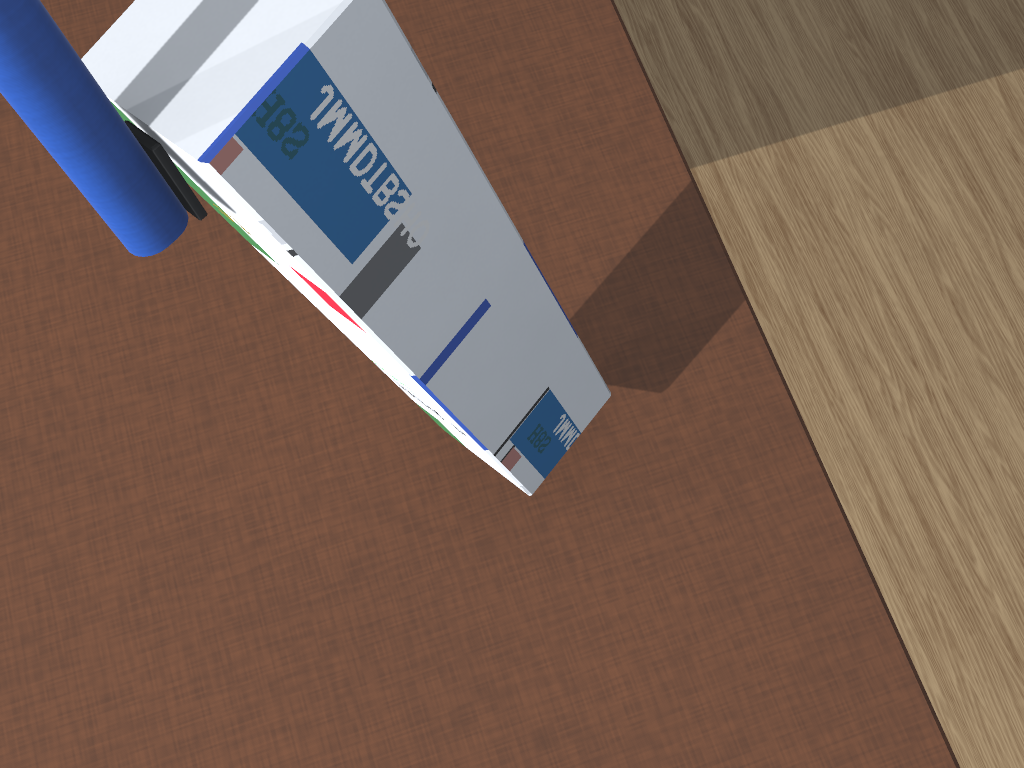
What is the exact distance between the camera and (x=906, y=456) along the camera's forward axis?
1316 mm

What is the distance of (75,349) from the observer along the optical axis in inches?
14.75

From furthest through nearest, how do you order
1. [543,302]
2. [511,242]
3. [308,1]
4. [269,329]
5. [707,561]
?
1. [269,329]
2. [707,561]
3. [543,302]
4. [511,242]
5. [308,1]

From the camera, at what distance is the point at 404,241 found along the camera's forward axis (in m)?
0.215

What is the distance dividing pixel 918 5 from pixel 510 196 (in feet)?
4.521

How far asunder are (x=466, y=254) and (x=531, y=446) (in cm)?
9.1

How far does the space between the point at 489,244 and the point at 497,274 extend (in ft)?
0.036

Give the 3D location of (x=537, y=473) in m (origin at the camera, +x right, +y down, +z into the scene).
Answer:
(0.008, 0.027, 0.324)

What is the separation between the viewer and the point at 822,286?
139.3cm

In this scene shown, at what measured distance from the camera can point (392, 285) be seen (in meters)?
0.220

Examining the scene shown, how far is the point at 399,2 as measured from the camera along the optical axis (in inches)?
16.73

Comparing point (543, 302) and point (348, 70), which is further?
point (543, 302)

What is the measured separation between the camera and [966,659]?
123.4cm

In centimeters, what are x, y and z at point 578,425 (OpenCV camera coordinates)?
(2.1, 1.3, 32.8)

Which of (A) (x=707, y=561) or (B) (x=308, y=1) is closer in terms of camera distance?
(B) (x=308, y=1)

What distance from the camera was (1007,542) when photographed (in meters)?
1.280

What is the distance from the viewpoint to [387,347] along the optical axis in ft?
0.757

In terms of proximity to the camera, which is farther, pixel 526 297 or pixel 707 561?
pixel 707 561

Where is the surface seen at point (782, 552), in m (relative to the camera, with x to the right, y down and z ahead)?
(0.090, 0.056, 0.351)

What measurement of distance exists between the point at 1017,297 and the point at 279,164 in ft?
4.593

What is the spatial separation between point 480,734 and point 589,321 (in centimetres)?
14.5

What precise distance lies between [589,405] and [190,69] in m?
0.179

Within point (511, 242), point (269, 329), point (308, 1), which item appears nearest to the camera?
point (308, 1)
